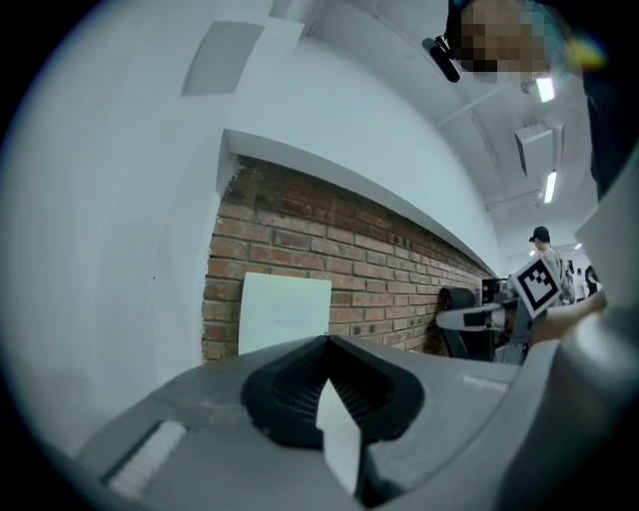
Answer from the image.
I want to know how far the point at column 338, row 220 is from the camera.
The depth is 55.1 centimeters.

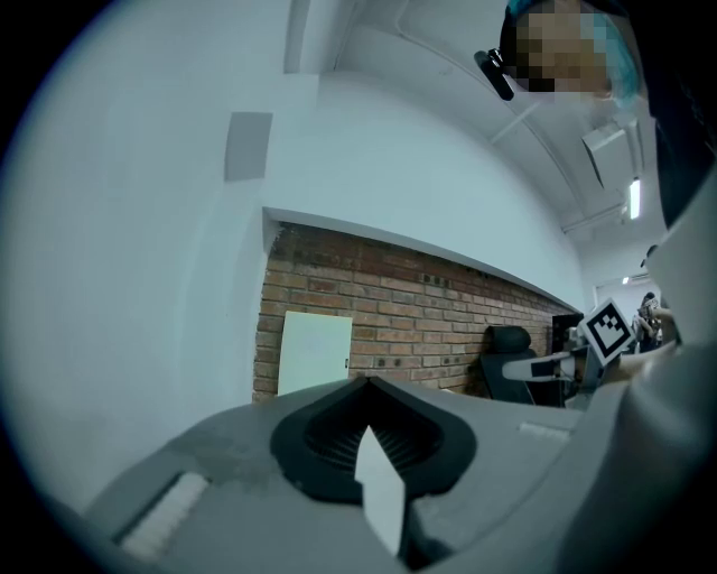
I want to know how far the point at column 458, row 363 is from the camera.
The depth is 79.0 centimeters.

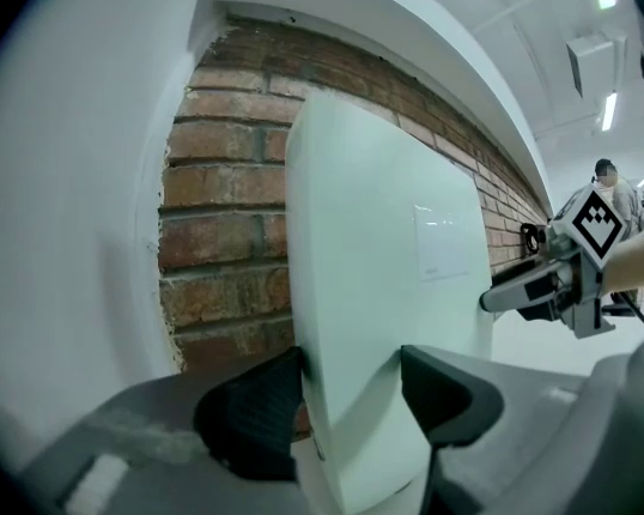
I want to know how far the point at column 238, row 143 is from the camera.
The depth is 18.5 centimeters.

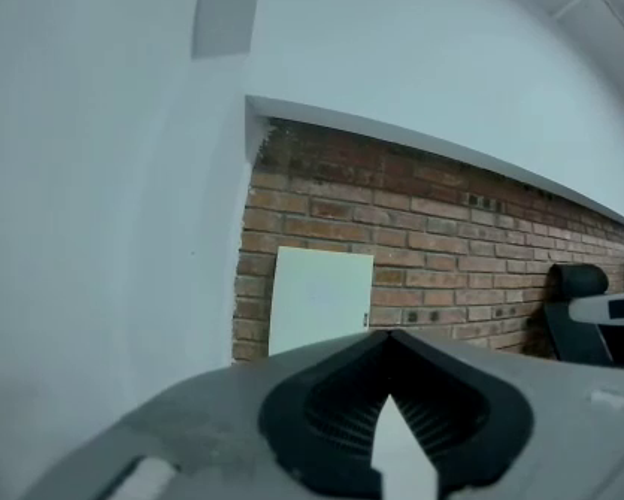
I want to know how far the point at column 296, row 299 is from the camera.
The depth is 55.7 centimeters.

